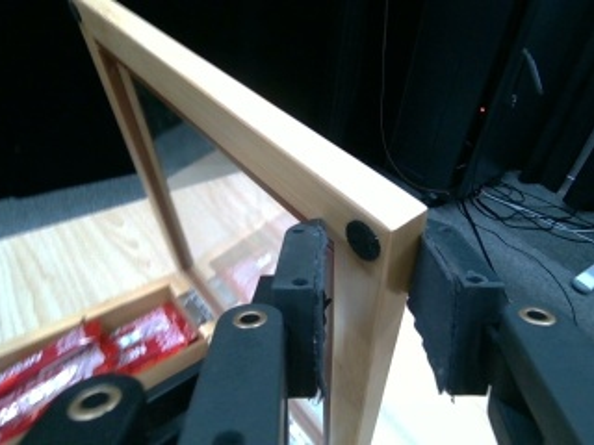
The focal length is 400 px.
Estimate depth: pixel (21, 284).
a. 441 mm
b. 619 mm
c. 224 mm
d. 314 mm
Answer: a.
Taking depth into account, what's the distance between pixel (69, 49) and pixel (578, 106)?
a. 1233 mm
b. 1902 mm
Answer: b.
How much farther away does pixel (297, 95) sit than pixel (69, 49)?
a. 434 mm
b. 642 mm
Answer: a.
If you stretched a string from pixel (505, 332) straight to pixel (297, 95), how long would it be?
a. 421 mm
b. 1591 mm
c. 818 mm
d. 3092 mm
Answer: b.
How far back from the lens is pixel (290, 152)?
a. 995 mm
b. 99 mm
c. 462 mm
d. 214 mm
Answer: b.
